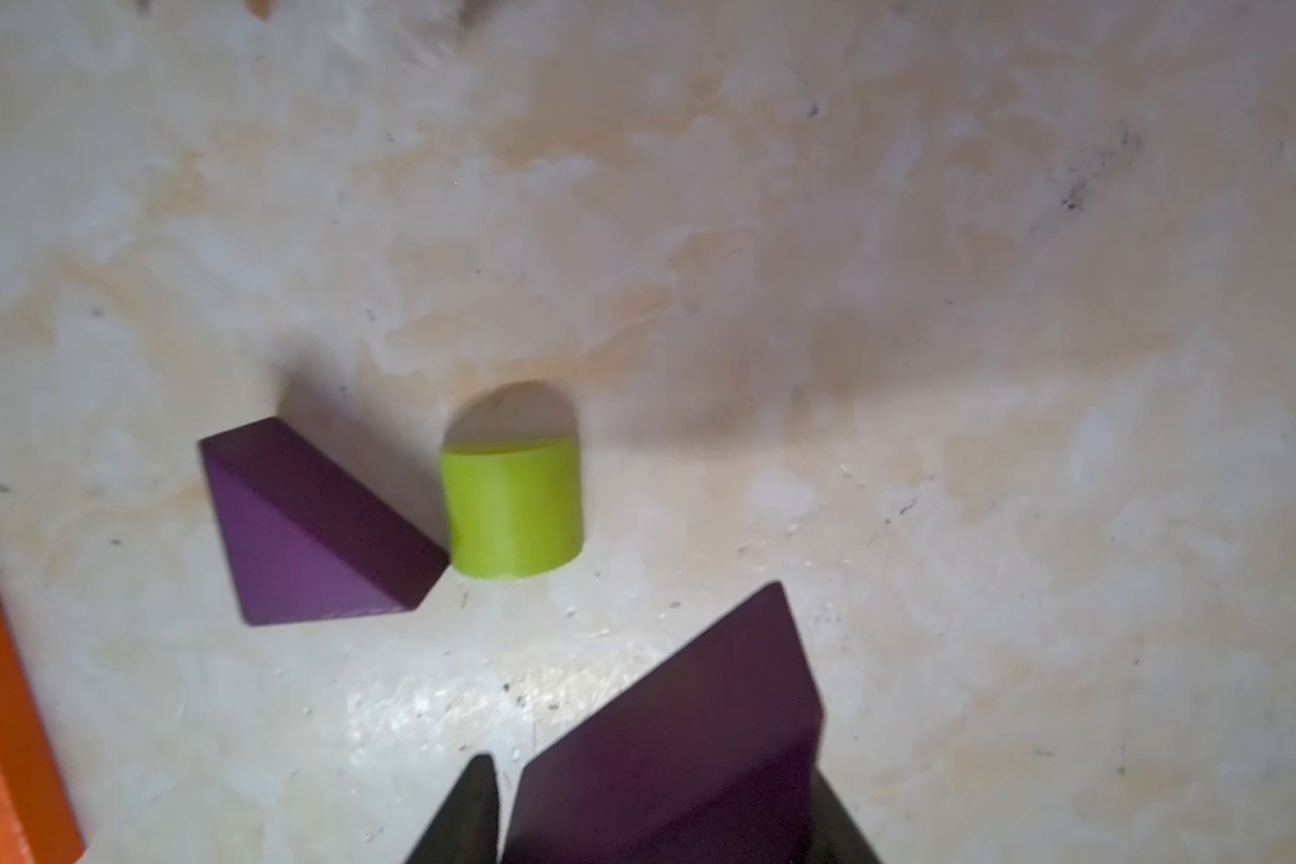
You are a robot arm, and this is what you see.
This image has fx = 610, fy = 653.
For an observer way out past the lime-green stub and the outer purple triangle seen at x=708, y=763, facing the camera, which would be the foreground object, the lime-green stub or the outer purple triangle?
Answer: the lime-green stub
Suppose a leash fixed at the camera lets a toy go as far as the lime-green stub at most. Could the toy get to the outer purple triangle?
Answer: yes
